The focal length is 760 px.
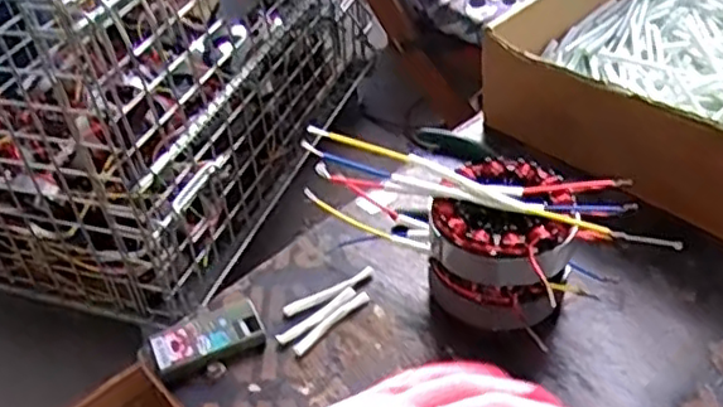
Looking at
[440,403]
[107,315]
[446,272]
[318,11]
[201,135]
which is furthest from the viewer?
[318,11]

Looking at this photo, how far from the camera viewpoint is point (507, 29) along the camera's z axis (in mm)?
596

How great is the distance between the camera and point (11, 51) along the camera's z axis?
1.371 m

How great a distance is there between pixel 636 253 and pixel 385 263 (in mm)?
171

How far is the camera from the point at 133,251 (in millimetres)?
1066

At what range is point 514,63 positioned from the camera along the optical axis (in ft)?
1.874

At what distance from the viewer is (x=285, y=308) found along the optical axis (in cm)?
49.5

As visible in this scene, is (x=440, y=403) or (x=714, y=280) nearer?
(x=440, y=403)

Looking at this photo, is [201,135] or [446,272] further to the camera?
[201,135]

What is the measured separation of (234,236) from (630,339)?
83.0cm

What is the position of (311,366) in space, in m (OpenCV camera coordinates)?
(-0.031, 0.100, 0.471)

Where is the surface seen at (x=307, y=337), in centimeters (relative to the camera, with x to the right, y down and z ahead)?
(-3.4, 8.4, 47.9)

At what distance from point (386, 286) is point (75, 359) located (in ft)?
2.868

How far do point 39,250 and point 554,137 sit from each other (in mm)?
831

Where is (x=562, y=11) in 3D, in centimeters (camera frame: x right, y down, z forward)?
(17.1, -16.3, 64.1)

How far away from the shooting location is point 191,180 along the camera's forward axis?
40.89 inches

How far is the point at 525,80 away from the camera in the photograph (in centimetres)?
57.6

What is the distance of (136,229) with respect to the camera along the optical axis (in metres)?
1.030

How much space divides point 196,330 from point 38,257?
763 mm

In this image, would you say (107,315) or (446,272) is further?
(107,315)

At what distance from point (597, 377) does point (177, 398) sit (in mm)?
249

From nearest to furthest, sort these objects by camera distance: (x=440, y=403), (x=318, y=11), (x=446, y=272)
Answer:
(x=440, y=403), (x=446, y=272), (x=318, y=11)

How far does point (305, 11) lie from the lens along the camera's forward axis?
1.278m
